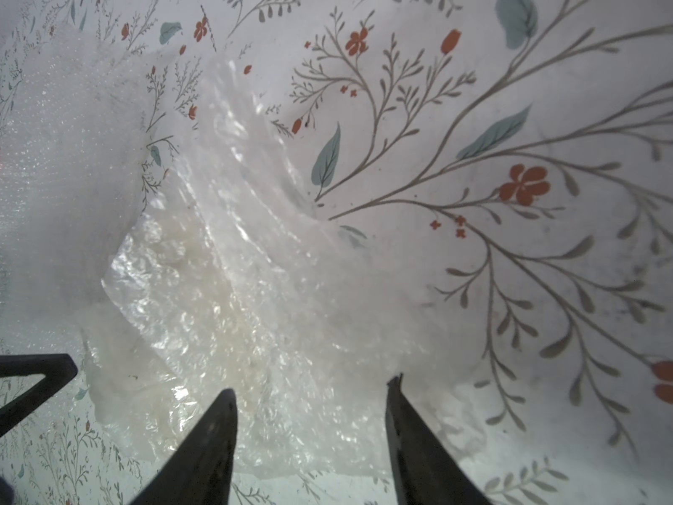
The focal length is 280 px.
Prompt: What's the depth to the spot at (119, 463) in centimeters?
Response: 24.2

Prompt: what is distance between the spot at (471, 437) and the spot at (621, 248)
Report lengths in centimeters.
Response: 8.6

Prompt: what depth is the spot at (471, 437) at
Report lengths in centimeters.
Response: 12.4

